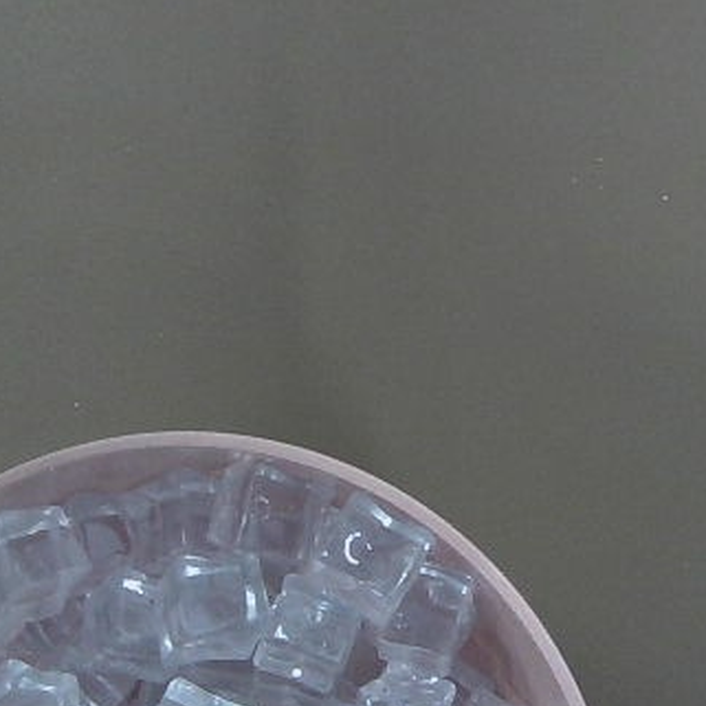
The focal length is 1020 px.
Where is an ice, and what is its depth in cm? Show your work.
Pixel: (212, 594)
Edges: (163, 609), (267, 609)
Size in the image = 267 - 163 = 104 px
True size ≈ 2.6 cm
Depth = focal length × true size / size in the image = 1020 × 2.6 / 104 = 25.5 cm
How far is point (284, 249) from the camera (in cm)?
33.9
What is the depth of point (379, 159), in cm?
34.1
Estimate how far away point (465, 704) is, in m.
0.266
